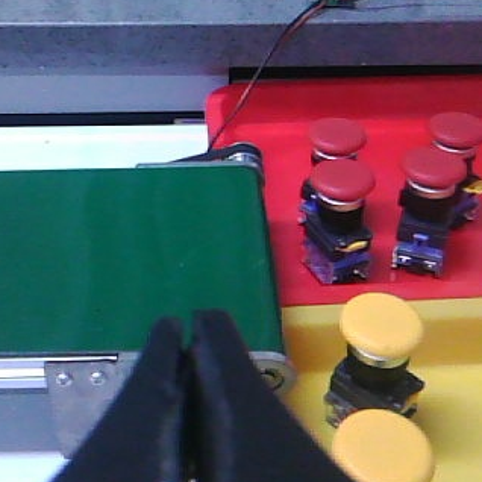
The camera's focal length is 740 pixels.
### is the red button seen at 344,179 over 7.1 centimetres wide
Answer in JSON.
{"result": false}

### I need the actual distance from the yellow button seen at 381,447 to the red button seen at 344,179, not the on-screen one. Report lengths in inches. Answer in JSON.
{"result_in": 7.0}

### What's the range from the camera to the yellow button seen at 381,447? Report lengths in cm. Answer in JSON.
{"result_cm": 28.8}

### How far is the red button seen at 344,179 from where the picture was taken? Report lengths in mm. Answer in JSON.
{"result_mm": 433}

